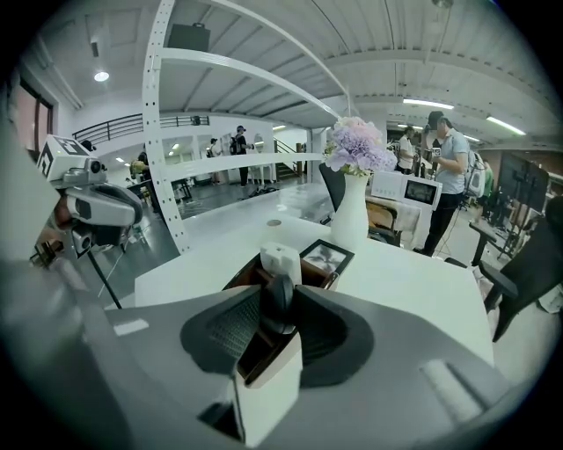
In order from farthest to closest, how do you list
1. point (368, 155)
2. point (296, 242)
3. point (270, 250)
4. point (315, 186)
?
point (315, 186)
point (296, 242)
point (368, 155)
point (270, 250)

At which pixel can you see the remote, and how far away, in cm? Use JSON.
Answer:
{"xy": [278, 306], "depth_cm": 9.7}

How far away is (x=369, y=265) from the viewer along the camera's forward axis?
0.931 ft

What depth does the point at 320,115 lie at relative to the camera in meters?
1.060

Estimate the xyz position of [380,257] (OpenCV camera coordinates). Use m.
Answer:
(0.274, 0.100, 0.303)

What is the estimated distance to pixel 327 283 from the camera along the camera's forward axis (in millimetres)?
129

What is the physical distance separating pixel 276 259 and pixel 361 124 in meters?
0.382

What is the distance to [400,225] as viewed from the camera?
3.067 feet

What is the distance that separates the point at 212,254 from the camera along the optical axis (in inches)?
14.65

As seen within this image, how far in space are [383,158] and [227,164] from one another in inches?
18.89

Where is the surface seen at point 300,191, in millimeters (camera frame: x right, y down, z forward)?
(246, -336, 1504)

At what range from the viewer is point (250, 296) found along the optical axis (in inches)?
3.48

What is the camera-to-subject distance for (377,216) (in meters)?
1.039

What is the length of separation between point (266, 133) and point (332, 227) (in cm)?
421.0

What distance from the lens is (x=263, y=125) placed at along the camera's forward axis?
11.517ft

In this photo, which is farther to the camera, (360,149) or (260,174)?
(260,174)

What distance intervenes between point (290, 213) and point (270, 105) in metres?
0.878

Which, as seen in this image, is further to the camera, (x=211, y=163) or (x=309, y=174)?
(x=309, y=174)
